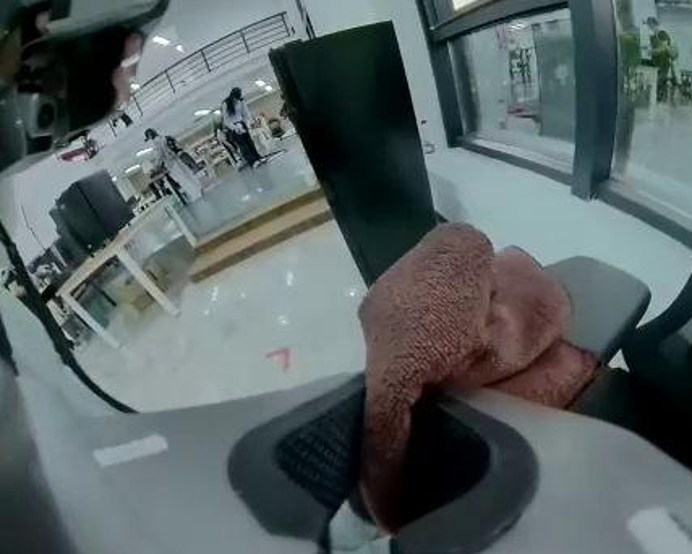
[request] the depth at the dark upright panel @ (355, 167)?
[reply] 79.1 cm
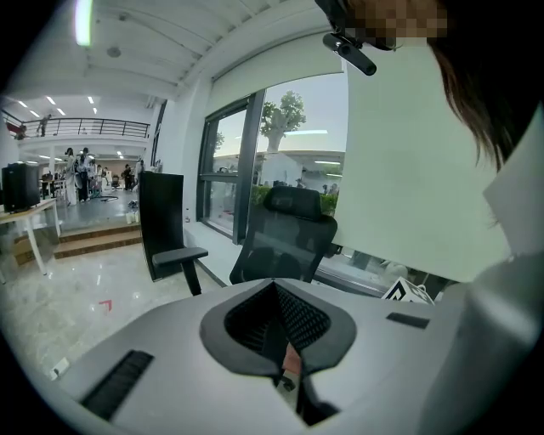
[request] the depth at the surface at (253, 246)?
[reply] 76.3 cm
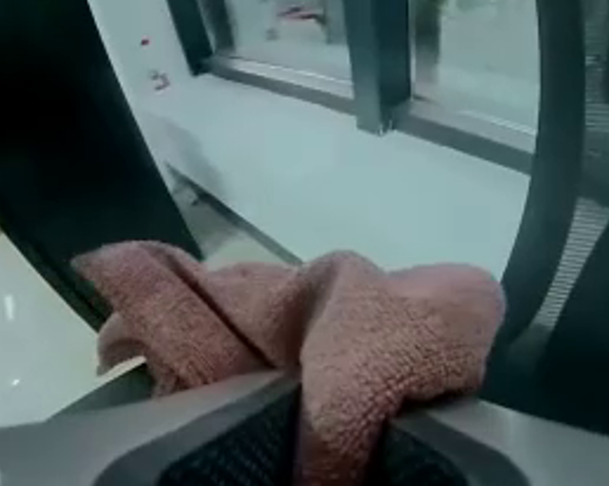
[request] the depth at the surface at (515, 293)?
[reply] 27.5 cm
